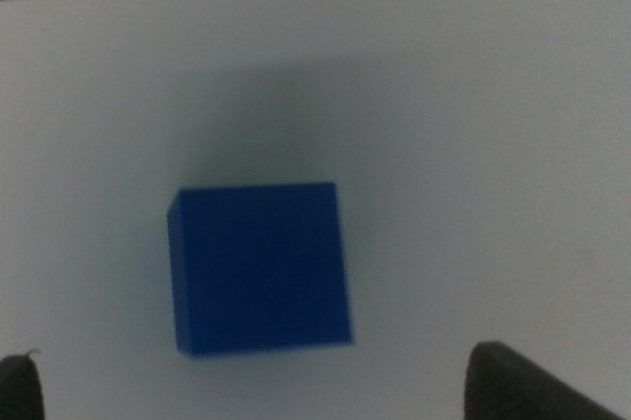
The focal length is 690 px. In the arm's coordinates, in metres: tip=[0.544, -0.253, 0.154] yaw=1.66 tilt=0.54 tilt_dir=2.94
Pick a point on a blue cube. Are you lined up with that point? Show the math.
Blue cube: at (255, 246)
Where the gripper would land: (204, 363)
Error right in the picture ~ 0.016 m
Error up in the picture ~ 0.034 m
Picture right, in the arm's axes = (cos(yaw), sin(yaw)) = (cos(1.66), sin(1.66)) = (-0.089, 0.996)
Picture up, in the arm's axes = (-sin(yaw), cos(yaw)) = (-0.996, -0.089)
Move = error right * picture right + error up * picture up = 0.016 * (-0.089, 0.996) + 0.034 * (-0.996, -0.089) = (-0.035, 0.013) m
Target = tip + move = (0.544, -0.253) + (-0.035, 0.013) = (0.509, -0.240) m
Distance to move = sqrt((-0.035)**2 + 0.013**2) = 0.037 m
Lined up (within 0.02 m)? 0.037 >= 0.02, so no
